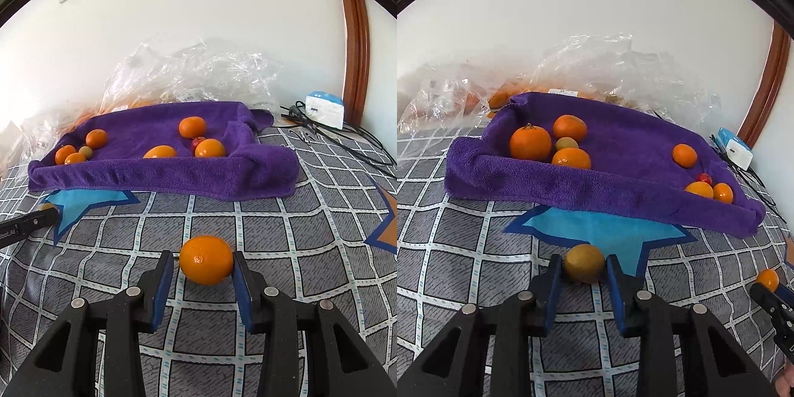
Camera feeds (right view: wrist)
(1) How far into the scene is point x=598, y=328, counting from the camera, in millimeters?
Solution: 96 millimeters.
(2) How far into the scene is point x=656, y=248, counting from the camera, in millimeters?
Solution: 153 millimeters.
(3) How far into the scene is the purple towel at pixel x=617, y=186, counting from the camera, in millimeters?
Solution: 147 millimeters.
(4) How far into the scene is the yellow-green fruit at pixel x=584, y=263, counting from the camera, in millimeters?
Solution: 108 millimeters.
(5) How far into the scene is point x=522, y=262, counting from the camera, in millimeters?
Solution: 113 millimeters.
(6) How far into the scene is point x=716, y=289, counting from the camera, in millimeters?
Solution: 133 millimeters.
